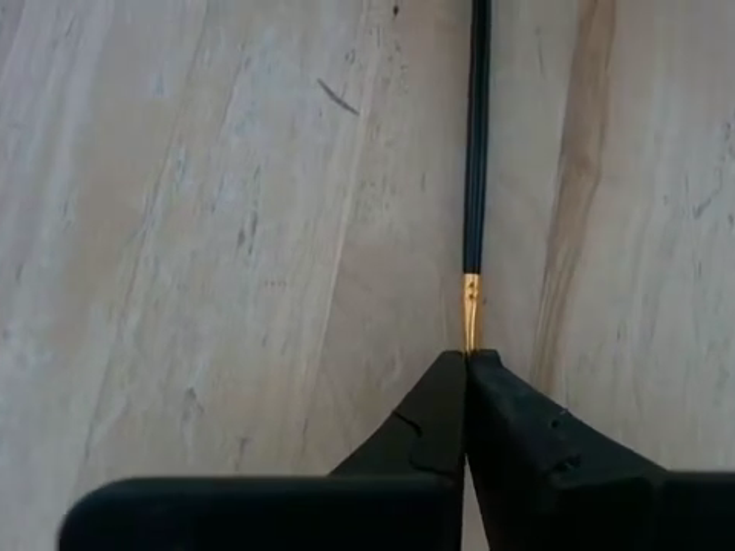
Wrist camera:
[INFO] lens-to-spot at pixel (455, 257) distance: 0.091 metres
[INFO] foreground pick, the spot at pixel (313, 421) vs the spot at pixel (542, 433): The spot at pixel (542, 433)
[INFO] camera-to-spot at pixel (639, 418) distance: 0.084 metres
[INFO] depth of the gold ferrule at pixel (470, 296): 0.090 metres
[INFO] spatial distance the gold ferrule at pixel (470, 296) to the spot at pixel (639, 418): 0.037 metres
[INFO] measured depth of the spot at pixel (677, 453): 0.083 metres
